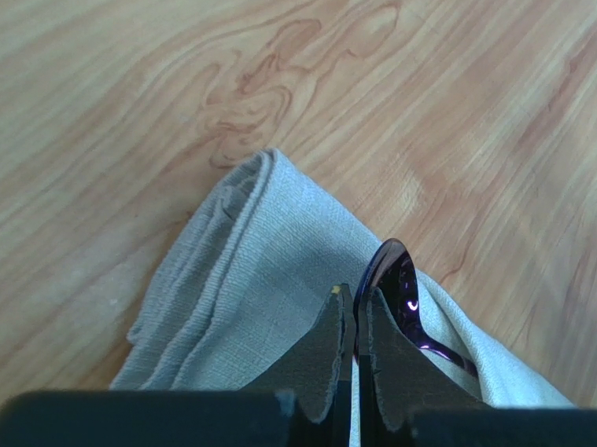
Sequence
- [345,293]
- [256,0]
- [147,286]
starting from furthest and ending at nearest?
[256,0] → [147,286] → [345,293]

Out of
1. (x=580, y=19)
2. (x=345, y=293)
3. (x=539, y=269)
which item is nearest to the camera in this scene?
(x=345, y=293)

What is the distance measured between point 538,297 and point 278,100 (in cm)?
18.8

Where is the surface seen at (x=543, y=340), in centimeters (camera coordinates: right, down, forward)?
(14.0, 6.7, 27.5)

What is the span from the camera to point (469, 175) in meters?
0.258

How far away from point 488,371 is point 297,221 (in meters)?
0.116

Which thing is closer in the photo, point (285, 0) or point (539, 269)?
point (285, 0)

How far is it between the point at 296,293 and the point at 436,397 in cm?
10.3

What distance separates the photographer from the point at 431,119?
0.247 m

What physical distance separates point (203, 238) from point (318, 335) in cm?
7.0

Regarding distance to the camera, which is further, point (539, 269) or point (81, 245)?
point (539, 269)

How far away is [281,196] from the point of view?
0.172 meters

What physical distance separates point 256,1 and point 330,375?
16.0 cm

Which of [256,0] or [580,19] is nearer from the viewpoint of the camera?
[256,0]

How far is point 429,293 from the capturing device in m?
0.219

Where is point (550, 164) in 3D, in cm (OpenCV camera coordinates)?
(16.0, -3.8, 30.8)

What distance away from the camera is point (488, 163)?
0.270 meters

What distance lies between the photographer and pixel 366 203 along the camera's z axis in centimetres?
21.4

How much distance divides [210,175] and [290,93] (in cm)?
4.9

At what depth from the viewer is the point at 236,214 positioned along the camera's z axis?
0.168m

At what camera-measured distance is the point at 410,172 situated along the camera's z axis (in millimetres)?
233

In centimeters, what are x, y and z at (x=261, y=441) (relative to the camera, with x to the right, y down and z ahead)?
(-0.2, 1.3, 3.2)

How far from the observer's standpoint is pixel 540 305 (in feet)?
0.912
